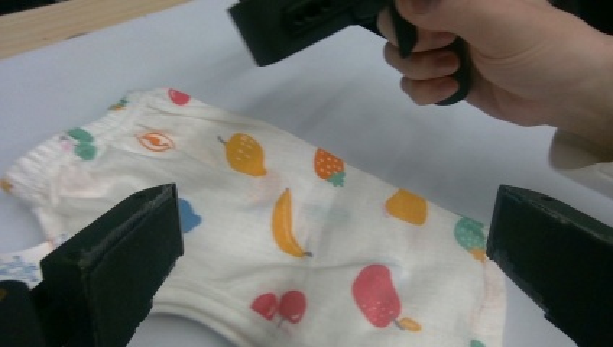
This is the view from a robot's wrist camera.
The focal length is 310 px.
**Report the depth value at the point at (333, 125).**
roughly 270 millimetres

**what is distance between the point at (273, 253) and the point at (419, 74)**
roughly 133 millimetres

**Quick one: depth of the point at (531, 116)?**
roughly 178 millimetres

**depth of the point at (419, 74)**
roughly 180 millimetres

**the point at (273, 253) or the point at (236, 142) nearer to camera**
the point at (273, 253)

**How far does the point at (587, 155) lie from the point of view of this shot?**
roughly 182 millimetres

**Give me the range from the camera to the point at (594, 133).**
roughly 172 millimetres

